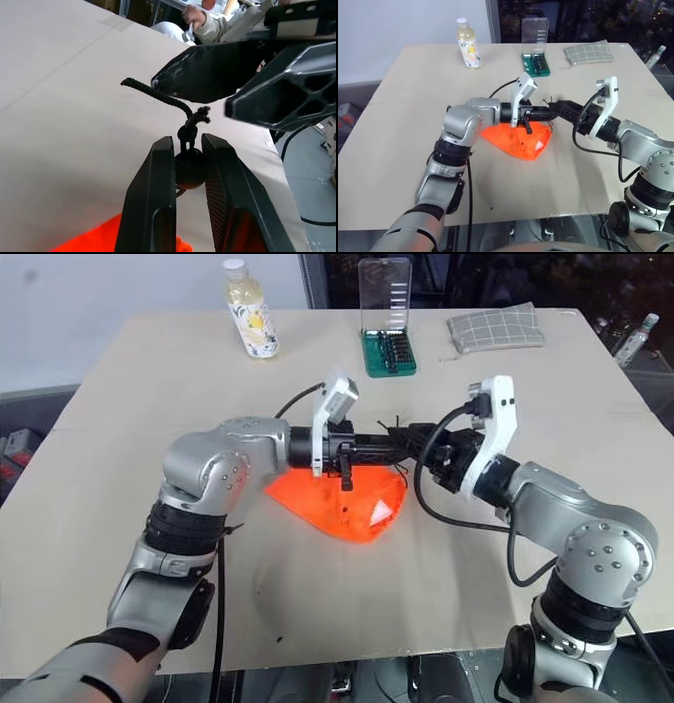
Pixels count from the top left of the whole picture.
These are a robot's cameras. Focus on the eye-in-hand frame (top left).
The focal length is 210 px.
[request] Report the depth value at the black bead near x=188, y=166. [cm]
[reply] 8.8
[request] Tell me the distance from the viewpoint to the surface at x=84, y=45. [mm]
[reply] 378
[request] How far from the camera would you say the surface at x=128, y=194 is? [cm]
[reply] 6.6
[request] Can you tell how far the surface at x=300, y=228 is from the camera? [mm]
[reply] 247
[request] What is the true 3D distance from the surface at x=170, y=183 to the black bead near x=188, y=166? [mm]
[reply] 25
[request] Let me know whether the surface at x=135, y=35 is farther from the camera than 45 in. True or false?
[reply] false
